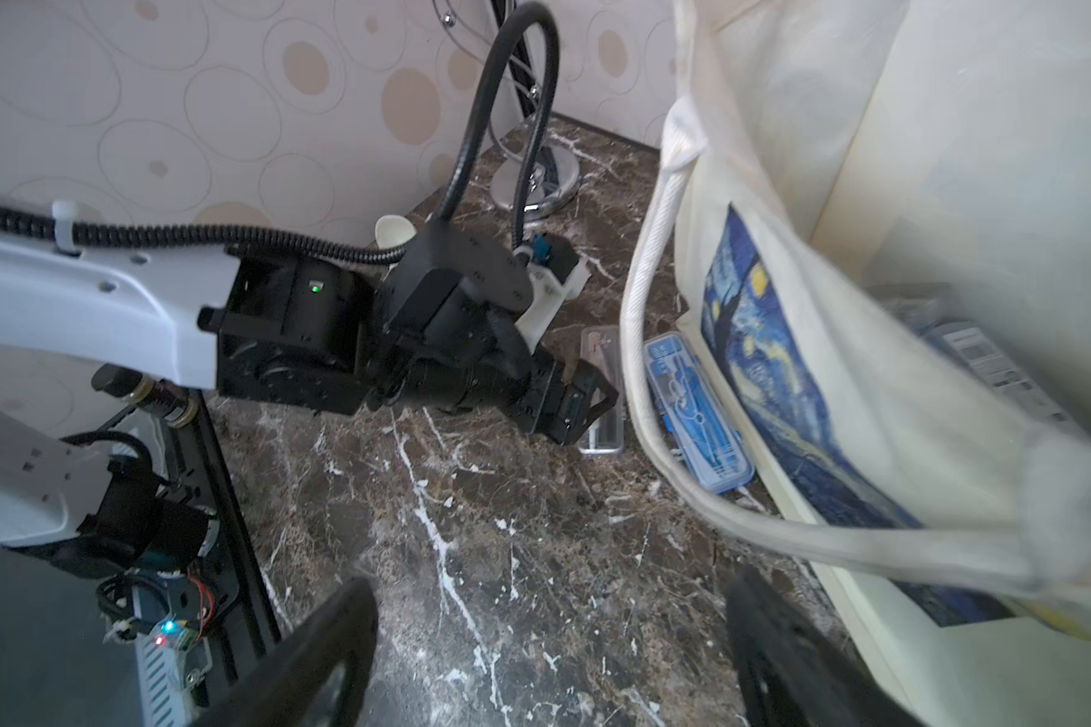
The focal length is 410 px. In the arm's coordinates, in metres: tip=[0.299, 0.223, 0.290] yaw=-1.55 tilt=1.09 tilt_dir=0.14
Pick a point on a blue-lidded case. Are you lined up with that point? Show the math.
Blue-lidded case: pixel (718, 463)
Going straight down, the gripper lands at: (630, 643)
Gap right in the picture ≈ 0.090 m
Gap up in the picture ≈ 0.121 m
Picture right, in the arm's axes = (cos(yaw), sin(yaw)) = (cos(-1.55), sin(-1.55)) = (0.021, -1.000)
Picture up, in the arm's axes = (-sin(yaw), cos(yaw)) = (1.000, 0.021)
Move = gap right · picture right + gap up · picture up = 0.090 · (0.021, -1.000) + 0.121 · (1.000, 0.021) = (0.123, -0.087) m
Target = tip + move = (0.299, 0.223) + (0.123, -0.087) = (0.422, 0.136) m
Length of the move = √(0.123² + (-0.087)²) = 0.151 m
Lined up (within 0.02 m)? 0.151 ≥ 0.02, so no
